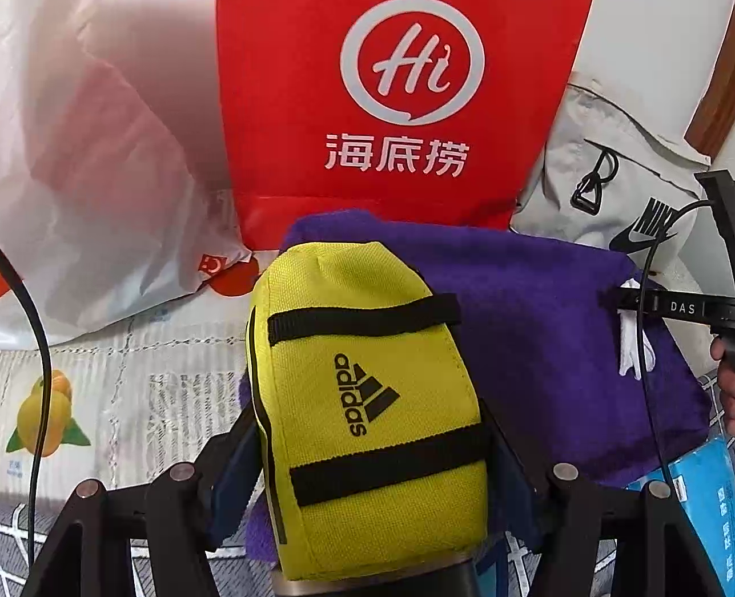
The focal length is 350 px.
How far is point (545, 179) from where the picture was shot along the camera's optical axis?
0.280 meters

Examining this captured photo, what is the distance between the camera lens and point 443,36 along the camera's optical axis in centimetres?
15.6

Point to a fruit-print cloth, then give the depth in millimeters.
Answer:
(111, 388), 182 millimeters

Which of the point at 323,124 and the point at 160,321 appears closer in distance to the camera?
the point at 323,124

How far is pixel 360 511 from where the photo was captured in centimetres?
7.8

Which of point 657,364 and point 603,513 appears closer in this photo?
point 603,513

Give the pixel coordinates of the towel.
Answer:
(522, 314)

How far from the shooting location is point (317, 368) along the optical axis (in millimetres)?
99

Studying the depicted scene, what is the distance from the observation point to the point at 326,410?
0.303 ft

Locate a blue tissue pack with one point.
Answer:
(715, 509)

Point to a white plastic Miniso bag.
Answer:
(36, 172)

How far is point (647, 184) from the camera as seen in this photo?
259mm

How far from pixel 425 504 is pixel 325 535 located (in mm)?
28

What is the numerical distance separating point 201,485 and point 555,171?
332 millimetres

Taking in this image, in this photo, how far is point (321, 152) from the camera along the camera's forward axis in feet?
0.700

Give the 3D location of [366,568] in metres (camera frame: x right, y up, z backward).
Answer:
(-0.001, -0.070, -0.071)

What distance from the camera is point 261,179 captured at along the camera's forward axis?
0.226m

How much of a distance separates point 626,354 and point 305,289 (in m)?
0.285

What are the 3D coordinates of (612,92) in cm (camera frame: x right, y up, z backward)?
(22.2, 19.2, -22.0)

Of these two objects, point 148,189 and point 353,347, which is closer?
point 353,347

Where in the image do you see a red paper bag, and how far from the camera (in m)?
(395, 85), 0.180 m

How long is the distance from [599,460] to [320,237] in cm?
25.7
